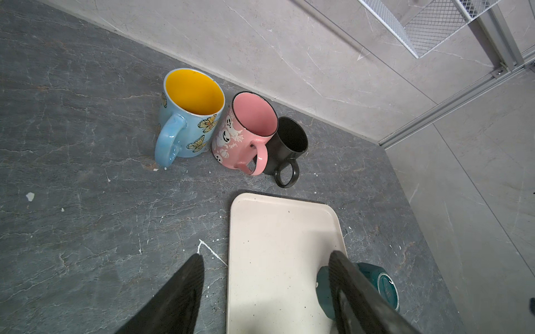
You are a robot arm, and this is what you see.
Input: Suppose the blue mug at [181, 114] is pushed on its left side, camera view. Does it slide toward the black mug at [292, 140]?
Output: yes
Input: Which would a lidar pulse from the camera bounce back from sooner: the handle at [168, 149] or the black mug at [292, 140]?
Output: the handle
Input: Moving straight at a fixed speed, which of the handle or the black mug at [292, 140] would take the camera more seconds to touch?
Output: the black mug
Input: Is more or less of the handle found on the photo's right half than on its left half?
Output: less
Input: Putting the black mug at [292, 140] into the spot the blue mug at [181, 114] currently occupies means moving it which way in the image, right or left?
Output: left
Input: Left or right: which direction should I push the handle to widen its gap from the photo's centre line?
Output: left
